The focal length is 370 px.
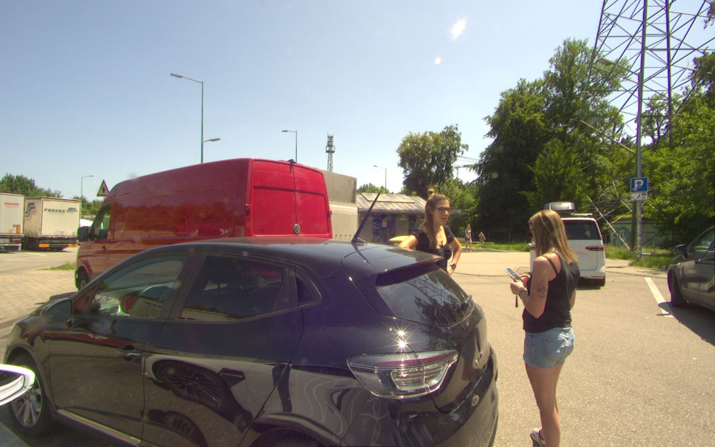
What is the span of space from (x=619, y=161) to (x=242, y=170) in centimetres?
7034

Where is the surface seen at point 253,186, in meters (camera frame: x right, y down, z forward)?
(-1.42, -0.57, 4.99)

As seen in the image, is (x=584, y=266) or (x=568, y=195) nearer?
(x=584, y=266)

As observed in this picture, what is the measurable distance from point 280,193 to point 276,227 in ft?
1.59

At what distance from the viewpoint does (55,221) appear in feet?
91.1

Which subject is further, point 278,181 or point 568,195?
point 568,195

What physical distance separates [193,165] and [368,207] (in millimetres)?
22054

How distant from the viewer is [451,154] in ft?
208

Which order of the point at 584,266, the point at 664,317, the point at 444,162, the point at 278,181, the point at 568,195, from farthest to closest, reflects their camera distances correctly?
the point at 444,162
the point at 568,195
the point at 664,317
the point at 278,181
the point at 584,266

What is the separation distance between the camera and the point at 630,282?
11057mm

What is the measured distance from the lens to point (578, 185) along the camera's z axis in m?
30.5

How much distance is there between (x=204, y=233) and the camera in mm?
5342

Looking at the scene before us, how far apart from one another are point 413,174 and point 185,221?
61.6 m

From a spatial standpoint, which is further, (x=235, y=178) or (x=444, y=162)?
(x=444, y=162)

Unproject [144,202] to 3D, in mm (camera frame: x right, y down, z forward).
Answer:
(-3839, -472, 6570)

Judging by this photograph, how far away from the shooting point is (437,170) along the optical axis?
2448 inches

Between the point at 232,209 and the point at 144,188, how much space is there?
8.96 ft

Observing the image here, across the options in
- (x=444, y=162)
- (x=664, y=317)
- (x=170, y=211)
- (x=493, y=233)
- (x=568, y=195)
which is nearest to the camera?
(x=170, y=211)

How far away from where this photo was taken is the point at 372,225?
29.4 metres

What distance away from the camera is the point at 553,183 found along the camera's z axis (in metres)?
31.5

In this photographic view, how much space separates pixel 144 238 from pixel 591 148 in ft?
160

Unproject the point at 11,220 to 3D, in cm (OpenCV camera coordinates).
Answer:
(-2365, -66, 2496)

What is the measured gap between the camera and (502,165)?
4954 cm
